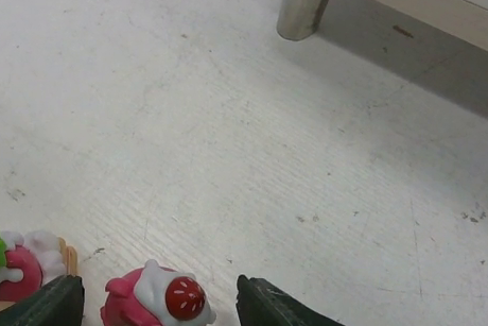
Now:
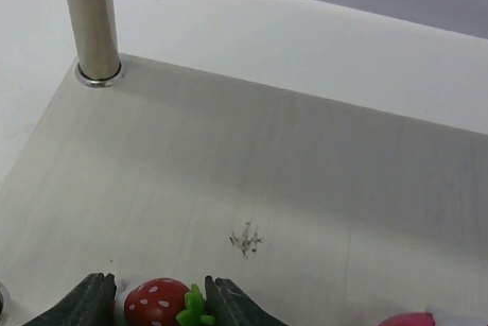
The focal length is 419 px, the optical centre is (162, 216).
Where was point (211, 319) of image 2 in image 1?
on the gripper
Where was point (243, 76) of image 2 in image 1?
out of view
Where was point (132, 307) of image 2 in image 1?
moved
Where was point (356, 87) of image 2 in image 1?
out of view
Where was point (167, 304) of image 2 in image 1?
moved
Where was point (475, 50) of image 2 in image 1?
out of view
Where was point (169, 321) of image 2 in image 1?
moved
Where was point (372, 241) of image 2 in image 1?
out of view
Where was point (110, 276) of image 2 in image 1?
on the gripper
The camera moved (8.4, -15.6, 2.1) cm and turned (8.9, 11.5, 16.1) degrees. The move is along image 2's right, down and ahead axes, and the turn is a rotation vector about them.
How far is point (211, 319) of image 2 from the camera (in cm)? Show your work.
Same point in image 1: it moves with the camera, so can't triangulate
Estimated depth ≈ 12.0 cm
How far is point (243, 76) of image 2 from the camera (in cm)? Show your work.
Same point in image 1: out of view, so can't triangulate
Estimated depth ≈ 34.9 cm
